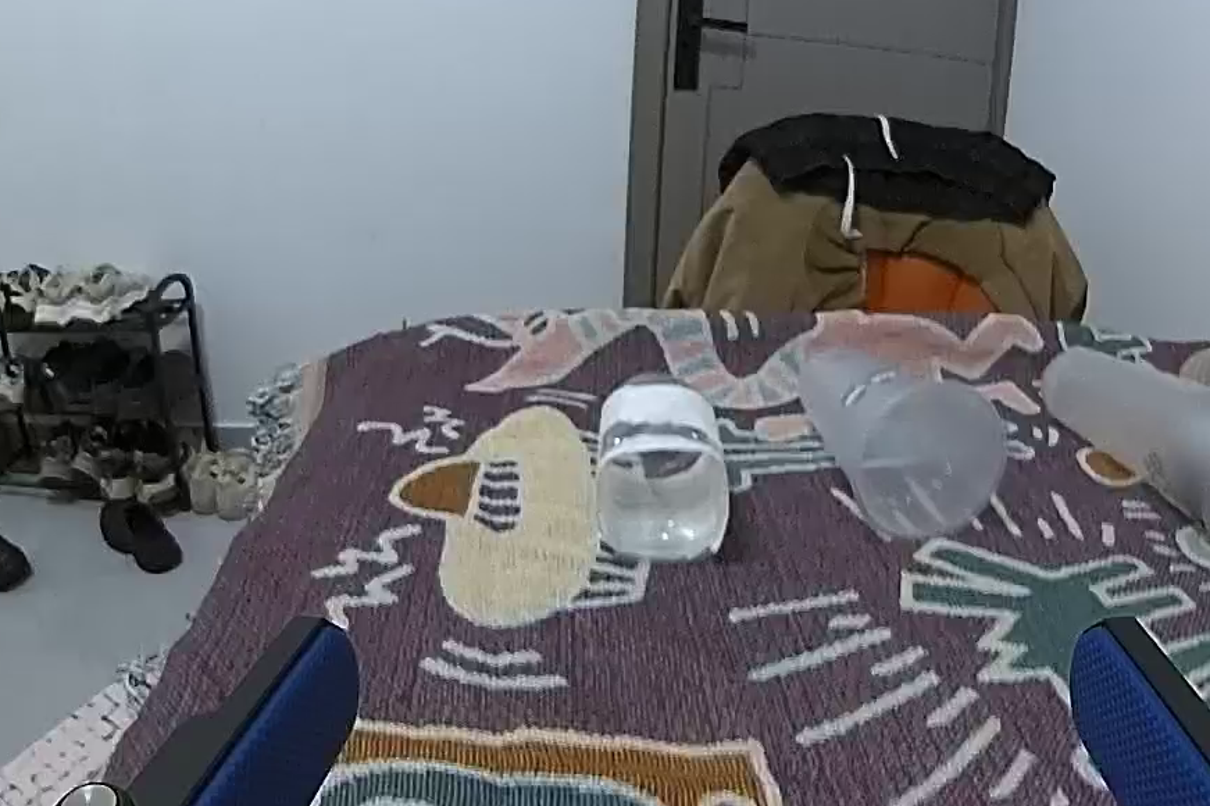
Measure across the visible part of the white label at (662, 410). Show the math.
Physical span ≈ 5.7 cm
Edge pixels: (603, 405), (714, 415)
Apparent span = √((714 − 603)² + (415 − 405)²) = 111 px
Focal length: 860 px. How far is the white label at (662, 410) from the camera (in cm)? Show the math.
Distance from the camera = focal length × physical span ÷ apparent span = 860 × 5.7 ÷ 111 = 44.2 cm
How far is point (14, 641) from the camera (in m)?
1.168
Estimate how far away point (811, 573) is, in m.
0.406
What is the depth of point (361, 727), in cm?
27.9
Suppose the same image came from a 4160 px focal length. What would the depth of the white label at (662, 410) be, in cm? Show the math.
Distance from the camera = focal length × physical span ÷ apparent span = 4160 × 5.7 ÷ 111 = 213.6 cm
